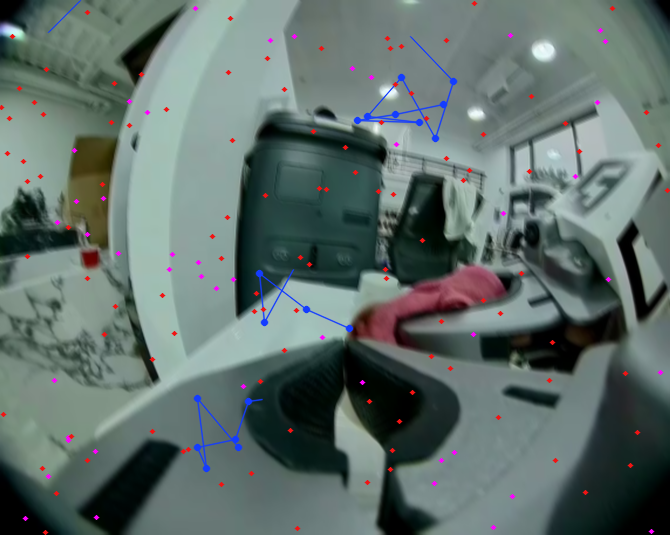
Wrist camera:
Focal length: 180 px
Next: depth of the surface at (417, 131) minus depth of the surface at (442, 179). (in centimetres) around 401.2 cm
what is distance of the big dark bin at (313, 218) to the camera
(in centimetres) around 59.9 cm
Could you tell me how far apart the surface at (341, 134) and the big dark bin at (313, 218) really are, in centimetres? around 31.3 cm
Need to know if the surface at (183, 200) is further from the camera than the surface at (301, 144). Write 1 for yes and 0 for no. 0
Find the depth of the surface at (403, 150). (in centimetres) around 525.9 cm
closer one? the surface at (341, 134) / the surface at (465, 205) the surface at (341, 134)
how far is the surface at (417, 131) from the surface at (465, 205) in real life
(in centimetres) around 635.3 cm
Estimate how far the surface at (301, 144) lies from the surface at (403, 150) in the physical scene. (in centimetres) around 654.3 cm
